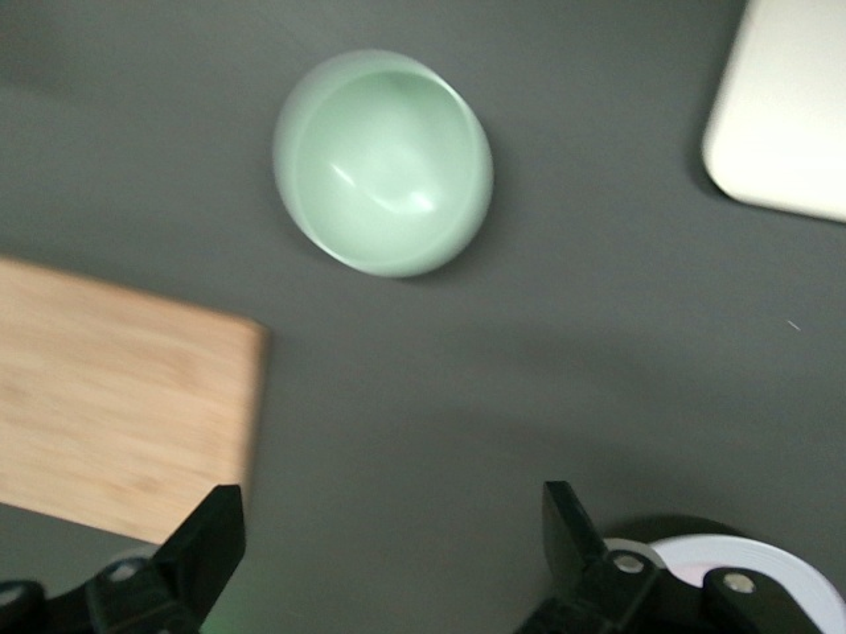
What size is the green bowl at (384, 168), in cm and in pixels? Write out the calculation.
Actual size ≈ 13.4 cm
Edge pixels: (309, 237), (455, 92)
Apparent size = √((455 - 309)² + (237 - 92)²) = 206 px
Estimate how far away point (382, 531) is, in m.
0.467
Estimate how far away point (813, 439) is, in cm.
40.5
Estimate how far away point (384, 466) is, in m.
0.451
